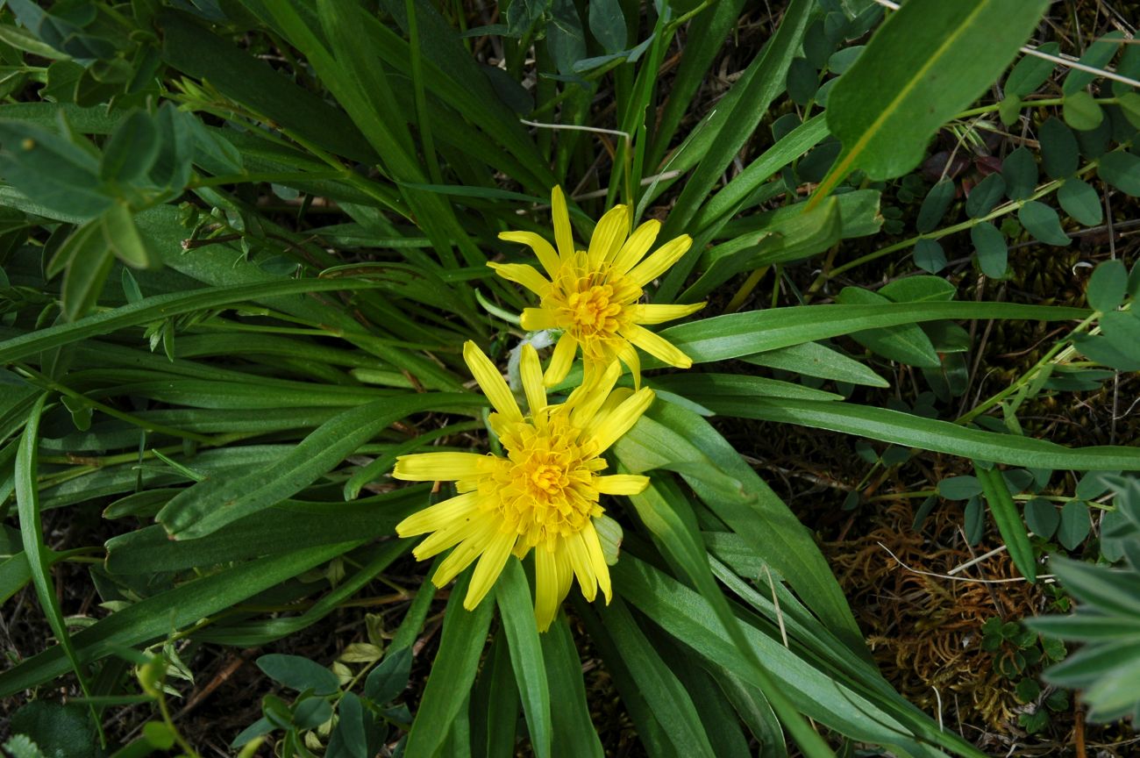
In camera coordinates, the flower petal near <439, 467> has a depth of 197 mm.
The spot at <97, 246> is at a depth of 142 mm.
Relative to the camera, the spot at <572, 276> sits at a depth of 197 mm.
Between the spot at <233, 486> and the spot at <333, 514>, the lens is nearest to the spot at <233, 486>.
The spot at <233, 486> and the flower petal near <439, 467> sit about 38 mm from each other.
The real-world distance between the spot at <333, 514> and the spot at <97, 246> is approximately 90 mm.
